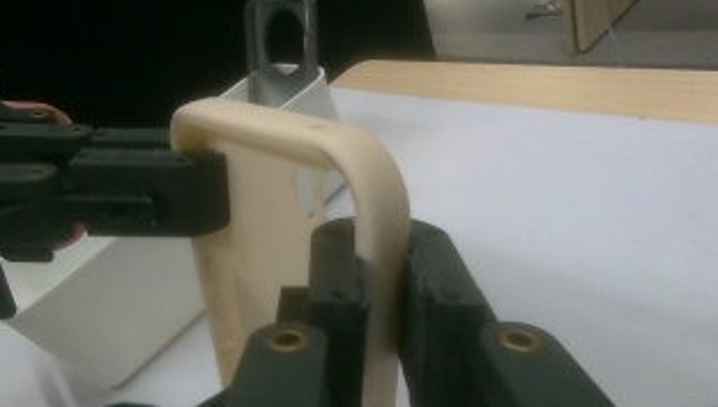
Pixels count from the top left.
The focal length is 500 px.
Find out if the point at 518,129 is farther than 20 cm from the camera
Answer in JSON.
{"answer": true}

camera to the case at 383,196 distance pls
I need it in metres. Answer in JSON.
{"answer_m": 0.090}

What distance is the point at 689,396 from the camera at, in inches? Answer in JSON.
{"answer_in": 8.5}

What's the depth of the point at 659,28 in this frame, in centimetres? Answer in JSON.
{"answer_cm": 173.1}

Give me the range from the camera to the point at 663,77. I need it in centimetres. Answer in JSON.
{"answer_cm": 42.7}

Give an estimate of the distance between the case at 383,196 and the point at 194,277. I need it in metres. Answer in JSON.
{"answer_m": 0.283}

